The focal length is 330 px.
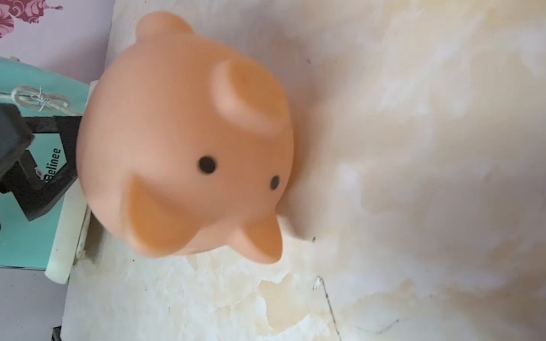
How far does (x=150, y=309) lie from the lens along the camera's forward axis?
322 mm

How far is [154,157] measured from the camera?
0.136m

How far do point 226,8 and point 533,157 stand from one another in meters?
0.266

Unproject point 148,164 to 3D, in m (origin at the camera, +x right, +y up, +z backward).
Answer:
(-0.050, 0.002, -0.136)

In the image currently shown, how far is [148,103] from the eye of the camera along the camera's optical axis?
13.7 cm

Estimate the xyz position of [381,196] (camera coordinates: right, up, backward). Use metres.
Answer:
(0.051, -0.012, -0.151)

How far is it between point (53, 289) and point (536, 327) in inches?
29.45

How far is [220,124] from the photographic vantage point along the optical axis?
0.143 m

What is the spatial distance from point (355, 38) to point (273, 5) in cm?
9.1

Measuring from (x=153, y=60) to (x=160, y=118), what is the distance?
2.5 centimetres

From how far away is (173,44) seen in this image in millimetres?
149

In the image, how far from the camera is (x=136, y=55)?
5.84 inches

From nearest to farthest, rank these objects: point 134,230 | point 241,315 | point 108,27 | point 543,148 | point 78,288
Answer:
point 543,148
point 134,230
point 241,315
point 78,288
point 108,27

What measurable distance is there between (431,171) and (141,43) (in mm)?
136

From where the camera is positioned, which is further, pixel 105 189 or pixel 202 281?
pixel 202 281

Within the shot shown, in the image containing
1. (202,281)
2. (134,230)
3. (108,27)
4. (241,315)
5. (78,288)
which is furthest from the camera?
(108,27)

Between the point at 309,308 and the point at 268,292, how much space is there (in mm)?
35

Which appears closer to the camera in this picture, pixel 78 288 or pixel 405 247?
pixel 405 247

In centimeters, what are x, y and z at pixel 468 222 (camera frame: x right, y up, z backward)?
(7.5, -1.9, -12.1)

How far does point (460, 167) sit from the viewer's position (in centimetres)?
12.7

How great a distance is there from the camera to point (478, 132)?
0.125 m

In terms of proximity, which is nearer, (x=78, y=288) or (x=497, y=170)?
(x=497, y=170)

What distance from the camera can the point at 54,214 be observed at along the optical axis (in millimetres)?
447
